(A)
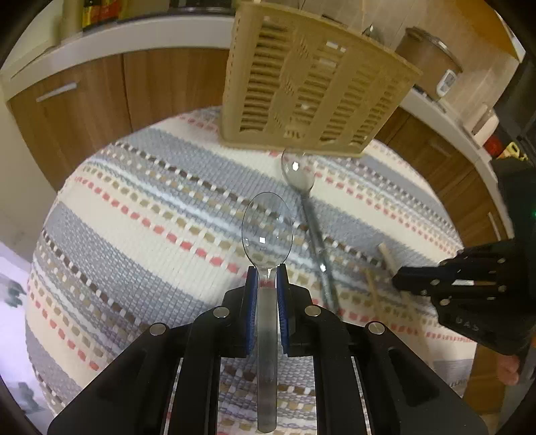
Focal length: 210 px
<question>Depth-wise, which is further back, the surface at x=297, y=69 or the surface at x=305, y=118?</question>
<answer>Measured from the camera, the farther of the surface at x=297, y=69 and the surface at x=305, y=118 is the surface at x=305, y=118.</answer>
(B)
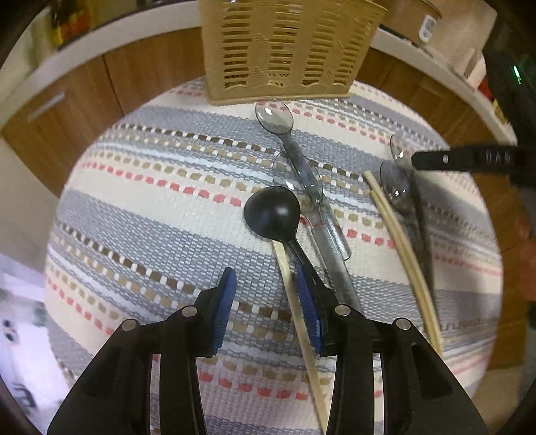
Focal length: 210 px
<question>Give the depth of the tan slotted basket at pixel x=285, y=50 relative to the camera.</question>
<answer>The depth of the tan slotted basket at pixel x=285, y=50 is 147 millimeters.</answer>
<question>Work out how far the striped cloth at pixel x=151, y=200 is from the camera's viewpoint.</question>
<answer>The camera is separated from the striped cloth at pixel x=151, y=200 by 144 millimeters.</answer>
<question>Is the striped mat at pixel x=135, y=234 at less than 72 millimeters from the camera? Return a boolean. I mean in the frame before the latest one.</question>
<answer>False</answer>
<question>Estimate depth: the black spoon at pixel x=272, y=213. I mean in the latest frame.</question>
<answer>Along the camera's viewing axis, the black spoon at pixel x=272, y=213 is 130 millimeters out.</answer>
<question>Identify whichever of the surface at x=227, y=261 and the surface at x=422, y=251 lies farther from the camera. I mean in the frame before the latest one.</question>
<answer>Between the surface at x=422, y=251 and the surface at x=227, y=261, the one that lies farther from the camera is the surface at x=422, y=251.</answer>
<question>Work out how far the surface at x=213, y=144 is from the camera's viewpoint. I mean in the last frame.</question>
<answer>The range from the camera to the surface at x=213, y=144 is 170 millimeters.</answer>
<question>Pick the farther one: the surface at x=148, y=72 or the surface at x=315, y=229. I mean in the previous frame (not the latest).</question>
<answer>When the surface at x=148, y=72 and the surface at x=315, y=229 are compared by camera distance, the farther is the surface at x=148, y=72.</answer>
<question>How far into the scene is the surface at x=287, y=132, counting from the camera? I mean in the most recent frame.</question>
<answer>The z-distance from the camera to the surface at x=287, y=132 is 177 millimeters.</answer>
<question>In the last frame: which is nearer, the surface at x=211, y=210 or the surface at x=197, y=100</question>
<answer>Weighing the surface at x=211, y=210 against the surface at x=197, y=100 for camera distance, the nearer is the surface at x=211, y=210.</answer>
